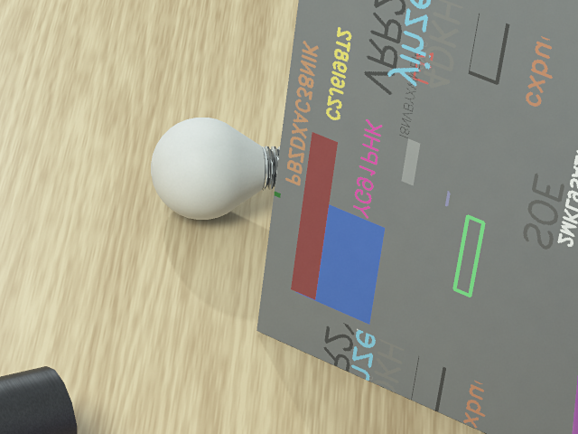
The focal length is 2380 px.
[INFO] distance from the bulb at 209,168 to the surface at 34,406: 128 millimeters.
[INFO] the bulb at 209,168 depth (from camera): 717 millimeters.
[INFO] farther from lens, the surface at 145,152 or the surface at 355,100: The surface at 145,152.
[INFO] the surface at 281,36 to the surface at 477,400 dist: 218 millimeters.
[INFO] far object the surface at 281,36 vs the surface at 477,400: The surface at 281,36.
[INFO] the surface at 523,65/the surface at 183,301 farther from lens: The surface at 183,301.
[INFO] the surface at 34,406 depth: 615 millimeters.
